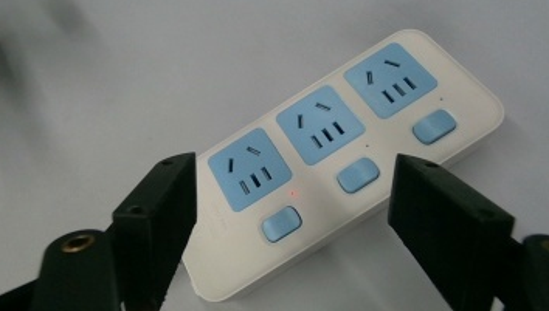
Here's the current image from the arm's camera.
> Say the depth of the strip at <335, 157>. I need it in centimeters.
Looks like 16.3 cm.
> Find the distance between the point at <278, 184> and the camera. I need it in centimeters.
16.4 cm, roughly.
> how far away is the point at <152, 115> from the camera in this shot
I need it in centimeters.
I'd estimate 23.2 cm.
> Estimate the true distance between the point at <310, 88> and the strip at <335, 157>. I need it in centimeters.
About 4.1 cm.
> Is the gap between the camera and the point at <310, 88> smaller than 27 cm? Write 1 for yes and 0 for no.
1
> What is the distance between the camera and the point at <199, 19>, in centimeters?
The camera is 25.5 cm from the point at <199, 19>.
